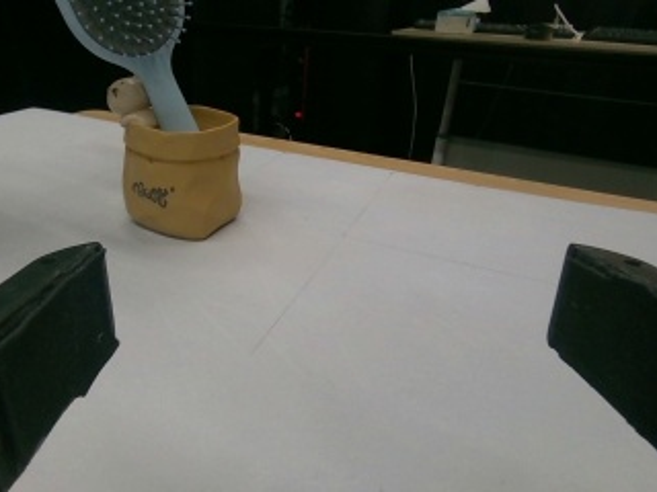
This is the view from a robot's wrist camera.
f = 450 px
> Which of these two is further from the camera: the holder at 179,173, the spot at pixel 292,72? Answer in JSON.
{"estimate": "spot at pixel 292,72"}
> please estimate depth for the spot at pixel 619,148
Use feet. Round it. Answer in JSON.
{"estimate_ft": 5}
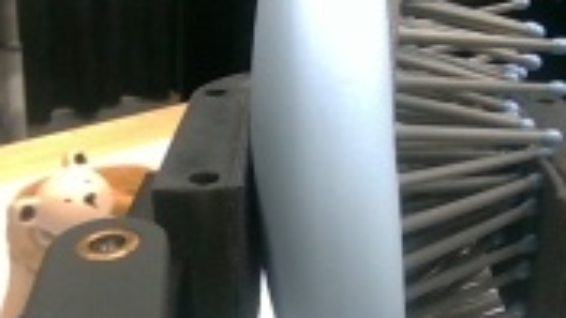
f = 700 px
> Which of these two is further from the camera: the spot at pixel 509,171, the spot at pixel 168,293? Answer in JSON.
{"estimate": "spot at pixel 509,171"}
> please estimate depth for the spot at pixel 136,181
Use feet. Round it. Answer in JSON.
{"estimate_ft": 1}
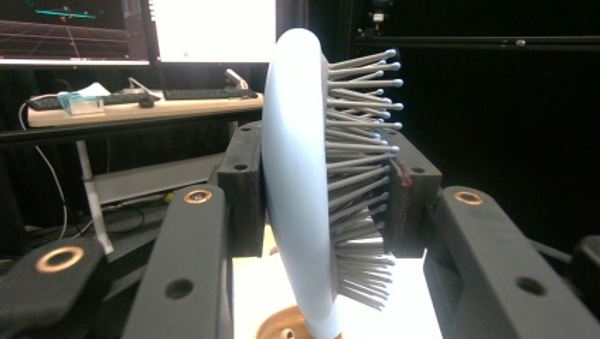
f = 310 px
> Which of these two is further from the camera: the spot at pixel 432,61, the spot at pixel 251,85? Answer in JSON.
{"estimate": "spot at pixel 251,85"}
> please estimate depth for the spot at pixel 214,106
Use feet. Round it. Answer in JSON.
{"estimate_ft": 4}
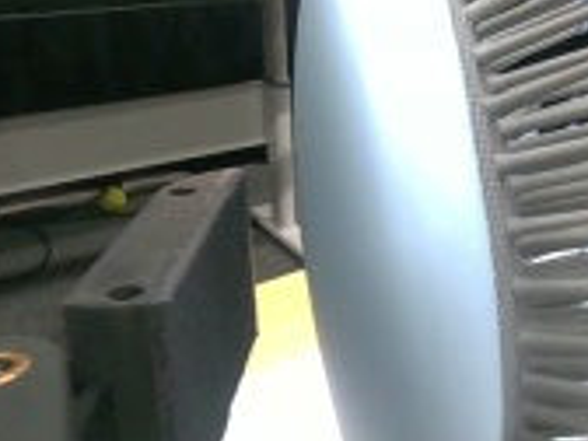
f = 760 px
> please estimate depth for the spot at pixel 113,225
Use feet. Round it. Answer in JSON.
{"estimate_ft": 7}
